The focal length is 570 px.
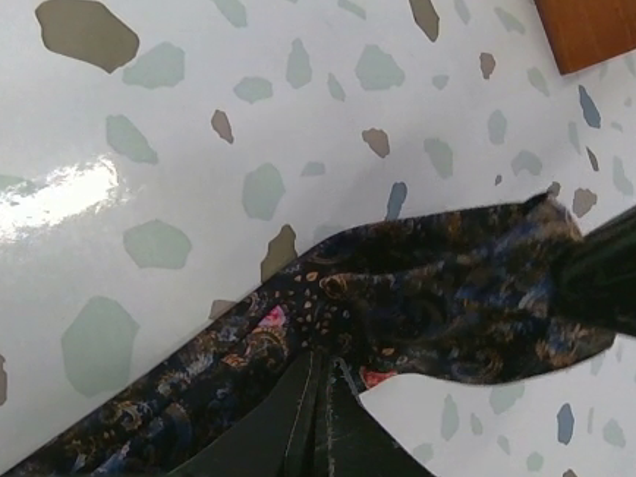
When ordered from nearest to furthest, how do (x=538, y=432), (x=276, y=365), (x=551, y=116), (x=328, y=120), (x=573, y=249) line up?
(x=573, y=249)
(x=276, y=365)
(x=328, y=120)
(x=538, y=432)
(x=551, y=116)

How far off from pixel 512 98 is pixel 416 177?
65 millimetres

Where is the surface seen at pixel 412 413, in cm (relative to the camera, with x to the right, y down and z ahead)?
(2.9, 5.4, 17.3)

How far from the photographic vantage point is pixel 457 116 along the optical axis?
0.660 feet

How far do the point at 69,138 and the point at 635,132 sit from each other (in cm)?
25.8

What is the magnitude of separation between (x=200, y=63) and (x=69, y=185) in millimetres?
45

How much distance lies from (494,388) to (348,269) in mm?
86

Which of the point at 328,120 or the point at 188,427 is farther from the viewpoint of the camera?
the point at 328,120

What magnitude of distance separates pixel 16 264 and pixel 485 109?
0.532ft

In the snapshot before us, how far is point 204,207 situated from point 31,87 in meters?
0.044

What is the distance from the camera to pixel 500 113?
21.5 centimetres

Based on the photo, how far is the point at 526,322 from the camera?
0.119 m

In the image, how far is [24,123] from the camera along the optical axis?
123 millimetres

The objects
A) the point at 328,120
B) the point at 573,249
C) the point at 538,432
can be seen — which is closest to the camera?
the point at 573,249

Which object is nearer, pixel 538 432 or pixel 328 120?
pixel 328 120

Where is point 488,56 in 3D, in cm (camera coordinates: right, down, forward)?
(6.4, -6.8, 21.5)

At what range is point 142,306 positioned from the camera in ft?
0.433

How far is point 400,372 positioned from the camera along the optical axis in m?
0.143

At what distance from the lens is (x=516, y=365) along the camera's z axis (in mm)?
124

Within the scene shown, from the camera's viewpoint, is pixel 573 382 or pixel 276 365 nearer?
pixel 276 365

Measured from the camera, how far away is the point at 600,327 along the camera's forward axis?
11.2 centimetres

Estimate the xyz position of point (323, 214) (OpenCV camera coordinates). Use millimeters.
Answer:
(2, -7, 163)

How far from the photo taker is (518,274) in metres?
0.116
